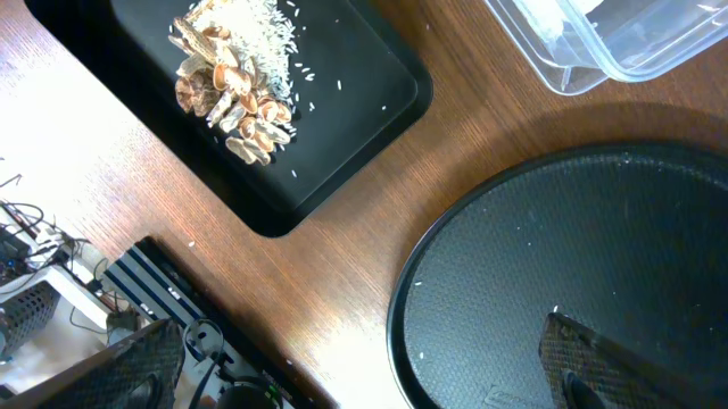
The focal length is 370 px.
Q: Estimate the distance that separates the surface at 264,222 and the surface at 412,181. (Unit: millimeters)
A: Roughly 134 mm in a straight line.
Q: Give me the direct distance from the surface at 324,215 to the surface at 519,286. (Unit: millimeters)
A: roughly 190 mm
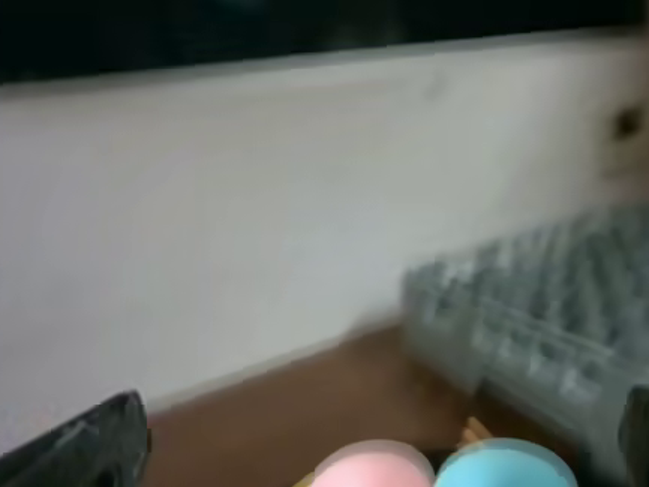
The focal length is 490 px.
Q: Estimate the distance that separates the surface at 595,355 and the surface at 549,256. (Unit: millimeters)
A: Roughly 409 mm in a straight line.
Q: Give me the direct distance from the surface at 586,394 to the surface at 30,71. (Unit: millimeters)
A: roughly 613 mm
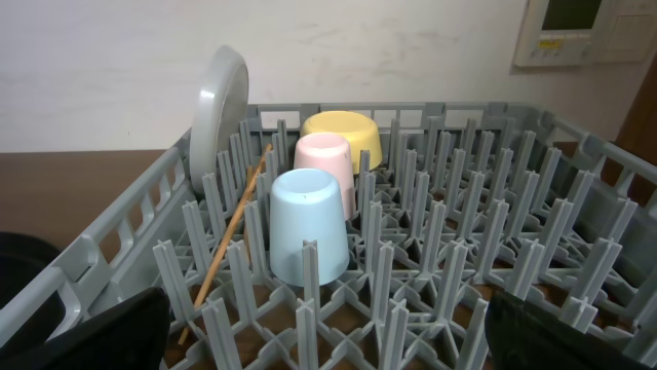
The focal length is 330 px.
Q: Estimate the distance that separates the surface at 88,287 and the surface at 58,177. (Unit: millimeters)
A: Roughly 413 mm in a straight line.
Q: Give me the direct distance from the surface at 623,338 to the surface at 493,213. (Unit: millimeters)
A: roughly 127 mm
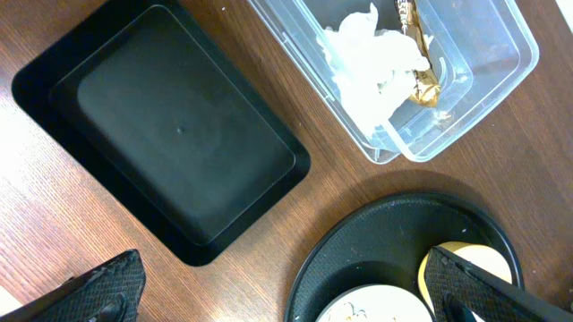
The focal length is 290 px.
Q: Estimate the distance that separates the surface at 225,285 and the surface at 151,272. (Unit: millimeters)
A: Roughly 91 mm in a straight line.
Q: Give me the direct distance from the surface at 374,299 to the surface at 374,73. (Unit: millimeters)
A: roughly 296 mm
